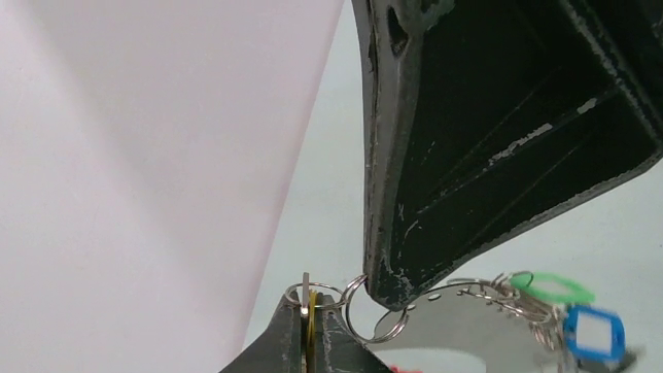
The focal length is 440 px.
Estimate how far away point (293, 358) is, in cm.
9.1
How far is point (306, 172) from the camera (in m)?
0.70
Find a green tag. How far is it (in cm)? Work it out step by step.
Position in the image: (574, 296)
Edges: (514, 275), (590, 302)
Span in the image = √((590 - 514)² + (302 - 275)²) = 81 px
Physical span ≈ 6.2 cm
Distance = focal length × physical span / span in the image = 440 × 6.2 / 81 = 33.7 cm
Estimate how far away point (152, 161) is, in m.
0.61
